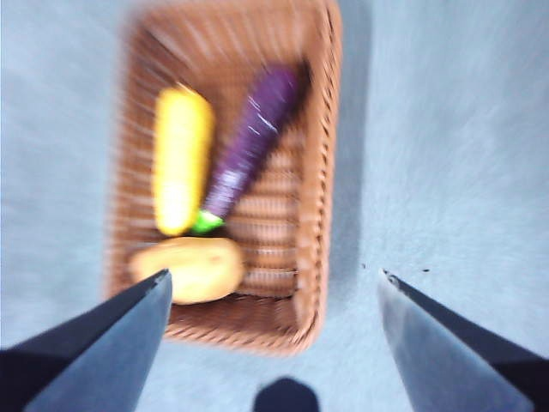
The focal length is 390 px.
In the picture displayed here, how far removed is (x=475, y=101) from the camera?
0.343 m

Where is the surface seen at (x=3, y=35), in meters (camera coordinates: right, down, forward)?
(-0.330, -0.202, 0.457)

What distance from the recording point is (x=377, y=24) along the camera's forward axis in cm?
36.5

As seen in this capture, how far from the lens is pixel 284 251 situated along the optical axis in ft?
1.176

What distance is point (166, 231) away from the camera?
33.9 centimetres

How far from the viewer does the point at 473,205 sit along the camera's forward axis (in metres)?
0.338

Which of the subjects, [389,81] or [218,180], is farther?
[389,81]

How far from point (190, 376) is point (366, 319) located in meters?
0.181

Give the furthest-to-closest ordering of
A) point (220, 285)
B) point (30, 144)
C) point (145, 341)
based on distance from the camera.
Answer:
point (30, 144)
point (220, 285)
point (145, 341)

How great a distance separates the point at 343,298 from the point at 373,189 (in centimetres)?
10.4

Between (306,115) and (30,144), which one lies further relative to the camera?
(30,144)

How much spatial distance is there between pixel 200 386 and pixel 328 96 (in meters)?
0.296

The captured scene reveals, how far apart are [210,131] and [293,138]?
0.254 ft

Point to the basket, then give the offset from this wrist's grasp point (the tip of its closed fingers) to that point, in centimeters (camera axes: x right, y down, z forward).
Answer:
(322,154), offset (3.2, -6.5, 17.0)

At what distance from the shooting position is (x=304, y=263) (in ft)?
1.071

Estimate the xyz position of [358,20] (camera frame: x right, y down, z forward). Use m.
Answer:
(0.073, -0.175, 0.369)

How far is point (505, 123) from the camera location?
337 millimetres

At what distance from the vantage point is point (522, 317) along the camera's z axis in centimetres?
32.3
